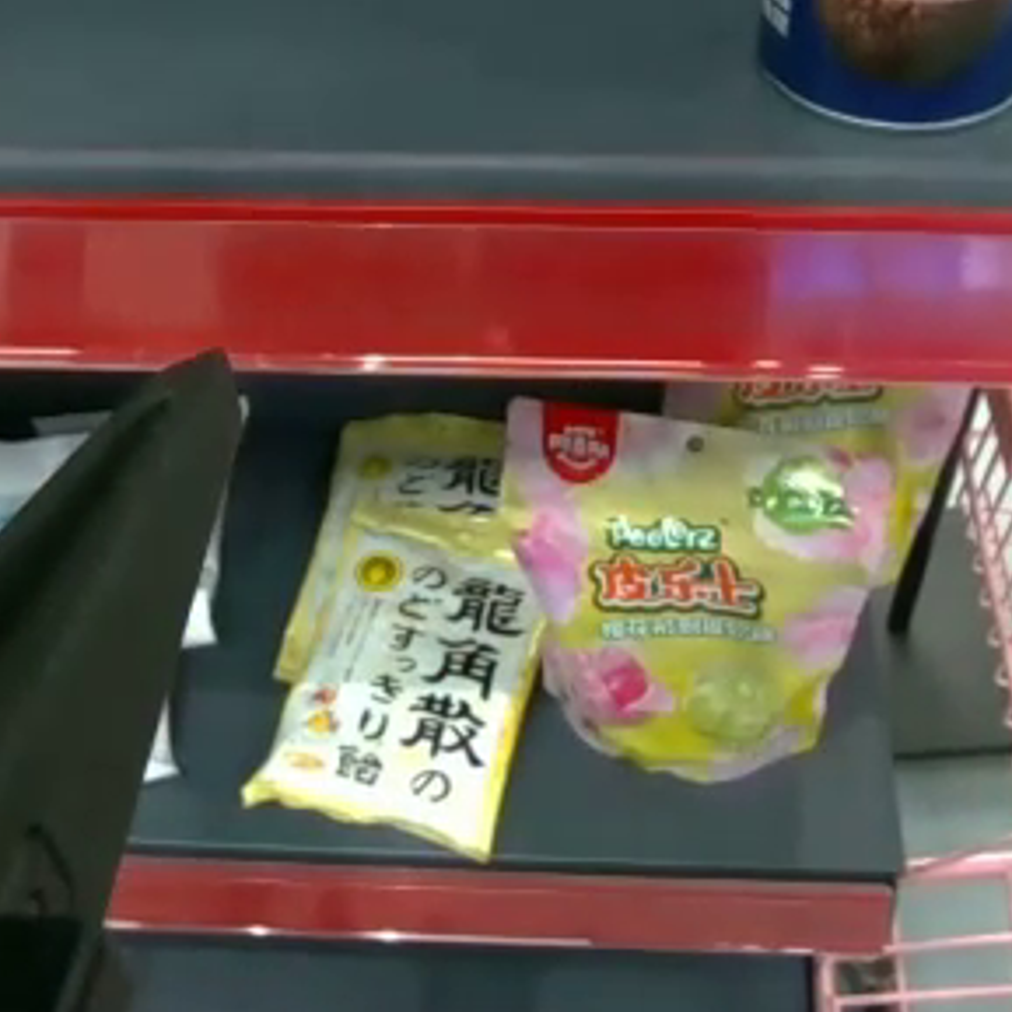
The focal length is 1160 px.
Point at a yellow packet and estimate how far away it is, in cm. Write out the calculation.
Location: (404, 709)
Opposite edges: (366, 822), (436, 544)
Apparent size = √((436 − 366)² + (822 − 544)²) = 287 px
True size ≈ 15.6 cm
Depth = focal length × true size ÷ apparent size = 1160 × 15.6 ÷ 287 = 63.1 cm
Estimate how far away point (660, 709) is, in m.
0.560
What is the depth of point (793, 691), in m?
0.544
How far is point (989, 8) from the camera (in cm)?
23.6
